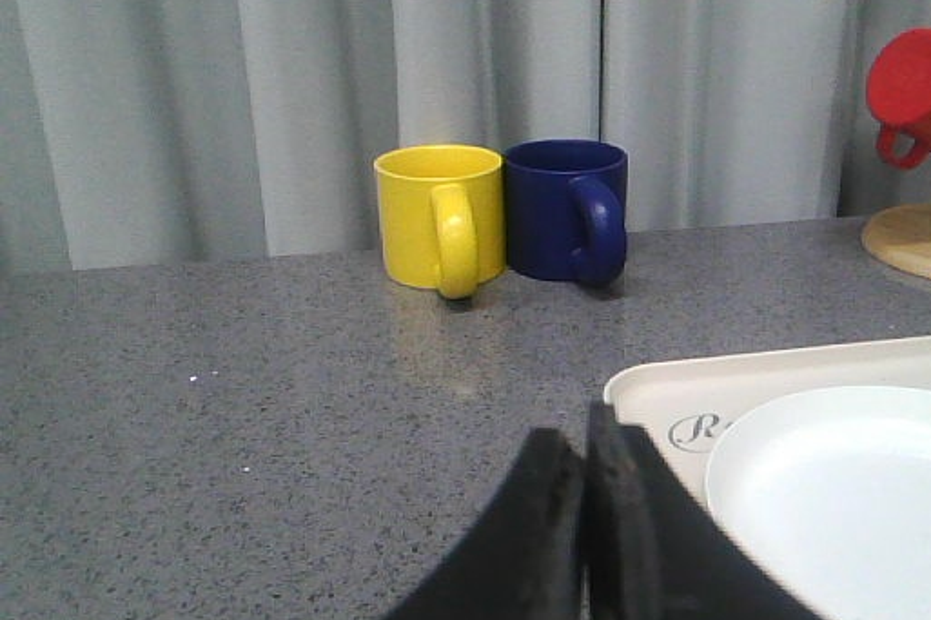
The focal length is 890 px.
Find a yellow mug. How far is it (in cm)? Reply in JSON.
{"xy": [441, 191], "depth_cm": 57.9}
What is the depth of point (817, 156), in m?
0.717
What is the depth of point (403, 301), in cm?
59.8
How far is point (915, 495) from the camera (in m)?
0.400
